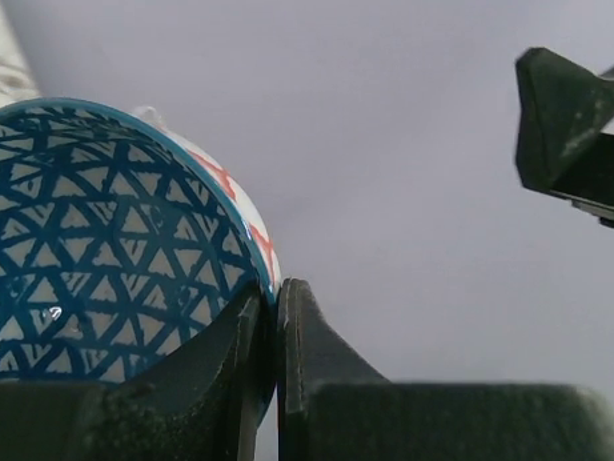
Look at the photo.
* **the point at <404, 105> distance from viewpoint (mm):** 607
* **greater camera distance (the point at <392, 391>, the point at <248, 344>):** point at <248, 344>
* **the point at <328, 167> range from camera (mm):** 645
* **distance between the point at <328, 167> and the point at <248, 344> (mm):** 558
